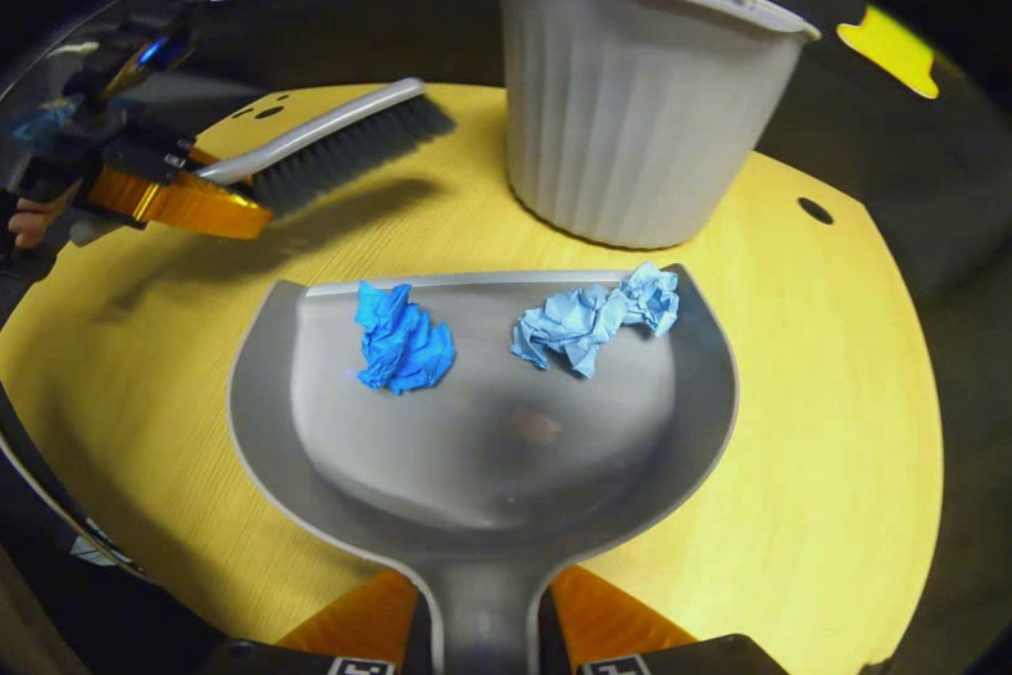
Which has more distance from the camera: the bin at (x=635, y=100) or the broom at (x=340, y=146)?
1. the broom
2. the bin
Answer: 1
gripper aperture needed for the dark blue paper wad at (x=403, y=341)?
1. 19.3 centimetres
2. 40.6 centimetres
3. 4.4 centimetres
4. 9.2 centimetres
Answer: 3
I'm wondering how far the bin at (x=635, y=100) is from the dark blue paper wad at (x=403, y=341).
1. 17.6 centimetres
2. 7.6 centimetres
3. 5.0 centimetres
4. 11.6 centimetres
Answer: 1
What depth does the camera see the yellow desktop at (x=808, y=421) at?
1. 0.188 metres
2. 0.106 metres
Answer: 1
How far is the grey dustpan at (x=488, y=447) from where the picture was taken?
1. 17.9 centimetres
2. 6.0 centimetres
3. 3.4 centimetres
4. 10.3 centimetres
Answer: 1
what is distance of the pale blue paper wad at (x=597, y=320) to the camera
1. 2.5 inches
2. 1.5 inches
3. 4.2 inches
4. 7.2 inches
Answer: 4
